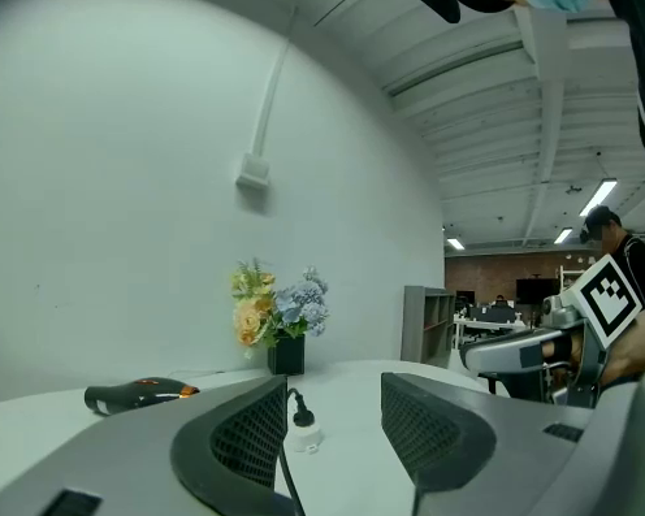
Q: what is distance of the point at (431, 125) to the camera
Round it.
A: 184 cm
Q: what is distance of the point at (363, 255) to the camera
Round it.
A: 96 cm
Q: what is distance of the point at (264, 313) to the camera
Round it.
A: 40 cm
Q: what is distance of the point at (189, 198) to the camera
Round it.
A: 48 cm
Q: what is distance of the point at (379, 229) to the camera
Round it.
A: 109 cm
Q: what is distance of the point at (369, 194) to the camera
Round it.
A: 105 cm
